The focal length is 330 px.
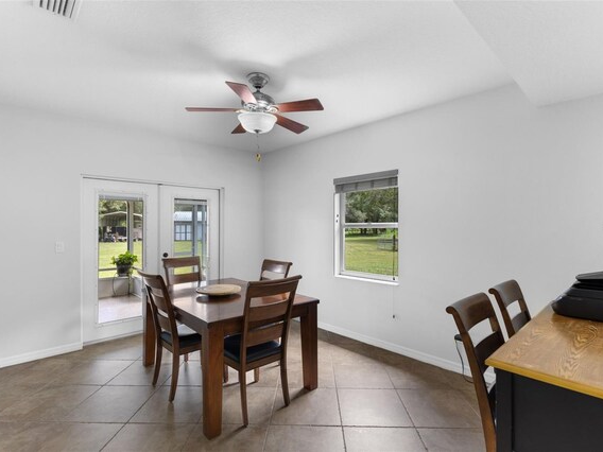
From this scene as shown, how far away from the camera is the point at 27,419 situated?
222 centimetres

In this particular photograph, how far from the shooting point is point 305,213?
4.42 metres

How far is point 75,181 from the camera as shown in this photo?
351 centimetres

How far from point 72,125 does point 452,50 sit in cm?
369

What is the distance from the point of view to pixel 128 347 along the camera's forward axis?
353cm

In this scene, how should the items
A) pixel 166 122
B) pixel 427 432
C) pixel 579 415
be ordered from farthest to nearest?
pixel 166 122, pixel 427 432, pixel 579 415

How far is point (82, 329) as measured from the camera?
11.7 ft

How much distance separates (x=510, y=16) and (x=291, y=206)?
342 cm

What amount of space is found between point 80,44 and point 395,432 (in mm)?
3215

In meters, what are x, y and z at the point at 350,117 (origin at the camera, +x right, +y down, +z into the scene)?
(0.52, -1.14, 3.44)

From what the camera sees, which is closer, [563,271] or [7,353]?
[563,271]

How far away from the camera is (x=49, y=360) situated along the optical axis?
10.6 ft

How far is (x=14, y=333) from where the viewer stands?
10.3 feet

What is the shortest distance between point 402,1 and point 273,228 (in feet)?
11.7

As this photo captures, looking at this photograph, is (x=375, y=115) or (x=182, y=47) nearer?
(x=182, y=47)

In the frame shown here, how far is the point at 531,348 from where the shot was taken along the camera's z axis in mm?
1232

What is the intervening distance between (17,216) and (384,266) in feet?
12.4

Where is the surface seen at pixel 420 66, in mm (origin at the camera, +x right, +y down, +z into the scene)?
(866, -1157, 2374)

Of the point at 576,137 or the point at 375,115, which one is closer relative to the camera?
the point at 576,137

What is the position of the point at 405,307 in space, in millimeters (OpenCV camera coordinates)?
(1066, 837, 3370)

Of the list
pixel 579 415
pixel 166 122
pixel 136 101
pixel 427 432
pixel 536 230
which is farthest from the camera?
pixel 166 122

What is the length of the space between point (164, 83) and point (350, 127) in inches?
80.2

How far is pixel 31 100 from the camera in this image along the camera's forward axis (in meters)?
3.02
